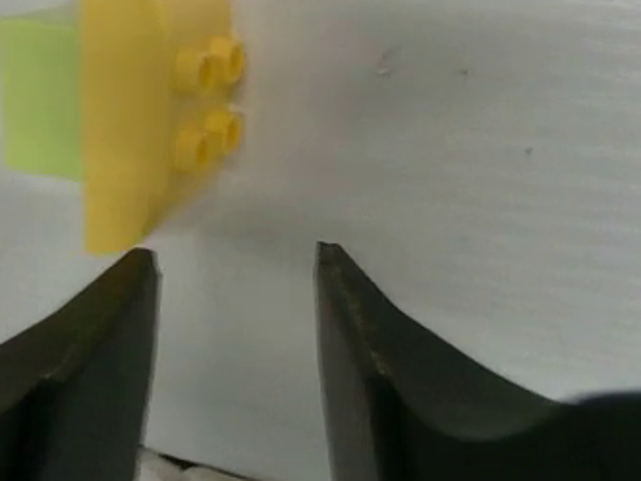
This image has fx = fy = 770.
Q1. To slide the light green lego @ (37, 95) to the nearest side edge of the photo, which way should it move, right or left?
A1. Left

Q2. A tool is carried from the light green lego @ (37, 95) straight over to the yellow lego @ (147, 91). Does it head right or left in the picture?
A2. Right

